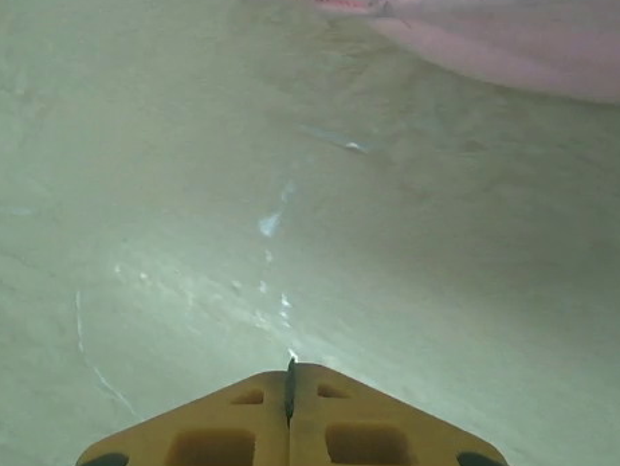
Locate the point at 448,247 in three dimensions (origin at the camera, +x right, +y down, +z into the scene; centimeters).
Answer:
(3.9, 0.4, 14.8)

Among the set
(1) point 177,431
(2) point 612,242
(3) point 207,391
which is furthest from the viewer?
(3) point 207,391

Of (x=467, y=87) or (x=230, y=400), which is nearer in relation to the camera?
(x=230, y=400)

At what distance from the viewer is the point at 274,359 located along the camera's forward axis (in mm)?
167

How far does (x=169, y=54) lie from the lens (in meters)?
0.164

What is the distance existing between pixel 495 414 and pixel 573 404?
2.0 centimetres

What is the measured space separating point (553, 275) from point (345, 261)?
5.7 centimetres

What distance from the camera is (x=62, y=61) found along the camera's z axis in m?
0.176

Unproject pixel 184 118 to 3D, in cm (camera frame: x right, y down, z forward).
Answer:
(-4.0, -3.7, 16.6)

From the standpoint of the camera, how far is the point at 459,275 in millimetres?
149

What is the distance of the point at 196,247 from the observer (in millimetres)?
170

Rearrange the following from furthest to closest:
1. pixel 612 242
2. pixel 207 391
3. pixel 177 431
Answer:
1. pixel 207 391
2. pixel 612 242
3. pixel 177 431

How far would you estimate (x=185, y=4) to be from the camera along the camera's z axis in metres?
0.161

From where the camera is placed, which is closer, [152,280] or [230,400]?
[230,400]

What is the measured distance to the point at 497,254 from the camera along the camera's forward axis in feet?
0.476

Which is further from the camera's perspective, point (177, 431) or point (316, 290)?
point (316, 290)

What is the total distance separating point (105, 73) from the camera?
172mm

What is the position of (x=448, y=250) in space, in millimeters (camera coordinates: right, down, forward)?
(39, 5, 149)

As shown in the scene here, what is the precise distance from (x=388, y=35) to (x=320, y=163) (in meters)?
0.041

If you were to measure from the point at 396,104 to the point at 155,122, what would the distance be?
3.08 inches

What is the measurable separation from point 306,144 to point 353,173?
0.017 metres

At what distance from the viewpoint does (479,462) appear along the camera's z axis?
6.4cm

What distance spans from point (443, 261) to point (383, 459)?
8.1 centimetres
